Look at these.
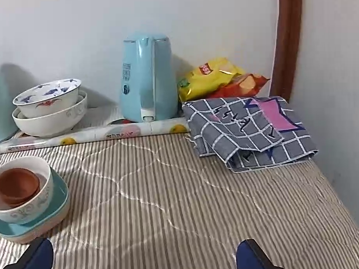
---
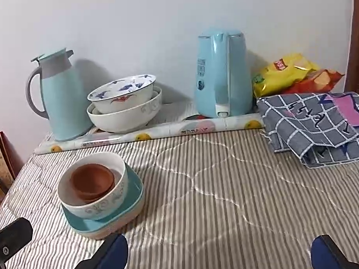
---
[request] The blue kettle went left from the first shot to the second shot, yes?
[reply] No
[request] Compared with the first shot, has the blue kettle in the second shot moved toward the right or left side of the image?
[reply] Right
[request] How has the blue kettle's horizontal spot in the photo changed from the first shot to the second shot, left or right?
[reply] Right
